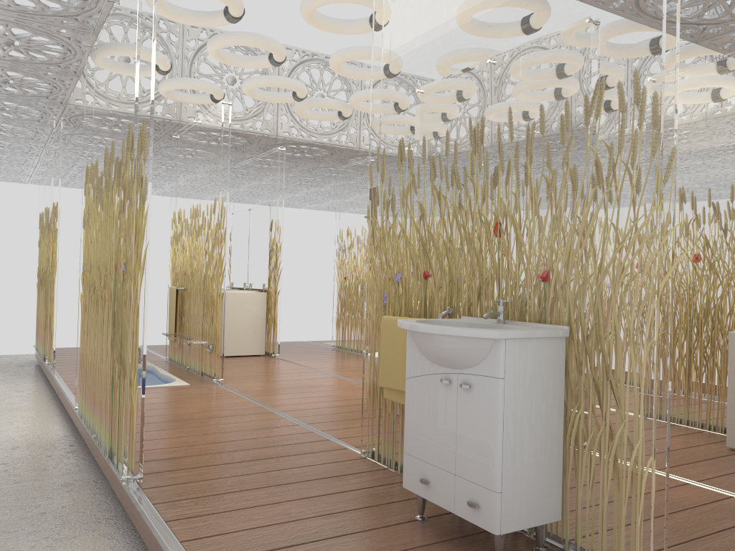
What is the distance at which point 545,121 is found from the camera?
8.01 feet

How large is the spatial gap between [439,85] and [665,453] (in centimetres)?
187

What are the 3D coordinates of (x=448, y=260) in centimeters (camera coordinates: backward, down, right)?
(-293, -7, 37)

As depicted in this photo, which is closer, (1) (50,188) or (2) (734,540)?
(2) (734,540)

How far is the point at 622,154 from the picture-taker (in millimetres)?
2139

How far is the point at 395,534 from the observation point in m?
2.46

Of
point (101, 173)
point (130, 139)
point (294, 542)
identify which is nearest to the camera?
point (294, 542)

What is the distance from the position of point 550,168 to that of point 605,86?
0.35m

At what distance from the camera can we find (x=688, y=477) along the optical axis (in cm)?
333

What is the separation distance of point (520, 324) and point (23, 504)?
100 inches

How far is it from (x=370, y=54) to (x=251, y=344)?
3.88 meters

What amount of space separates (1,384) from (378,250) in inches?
195

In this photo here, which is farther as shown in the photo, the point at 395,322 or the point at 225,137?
the point at 225,137

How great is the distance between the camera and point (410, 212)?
3.20m

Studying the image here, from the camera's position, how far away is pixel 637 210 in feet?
6.84

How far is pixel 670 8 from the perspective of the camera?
2079 millimetres

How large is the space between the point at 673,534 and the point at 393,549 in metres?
1.15

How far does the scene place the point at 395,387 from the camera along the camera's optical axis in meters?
3.06

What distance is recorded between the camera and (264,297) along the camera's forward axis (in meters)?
8.01

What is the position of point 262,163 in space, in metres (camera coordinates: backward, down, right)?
(-8.33, -1.47, -1.38)

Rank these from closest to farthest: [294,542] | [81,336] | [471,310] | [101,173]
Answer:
[294,542] < [471,310] < [101,173] < [81,336]

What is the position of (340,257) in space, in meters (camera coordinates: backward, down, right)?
(-9.04, -0.25, -0.38)

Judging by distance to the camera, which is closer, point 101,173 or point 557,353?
point 557,353
